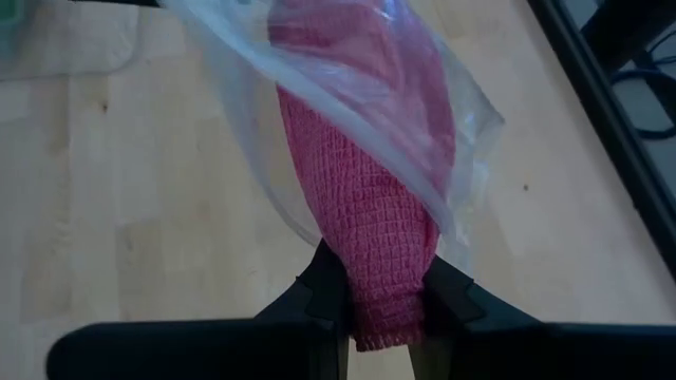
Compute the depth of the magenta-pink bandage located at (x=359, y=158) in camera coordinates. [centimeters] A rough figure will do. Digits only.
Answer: 9
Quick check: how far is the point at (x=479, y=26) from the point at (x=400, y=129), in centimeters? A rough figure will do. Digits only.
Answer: 36
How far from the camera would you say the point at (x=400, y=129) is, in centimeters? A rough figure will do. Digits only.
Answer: 9
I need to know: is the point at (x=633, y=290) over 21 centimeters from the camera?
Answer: Yes.
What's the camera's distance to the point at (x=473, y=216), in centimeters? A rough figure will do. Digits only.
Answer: 31
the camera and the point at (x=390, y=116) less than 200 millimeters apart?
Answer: Yes.
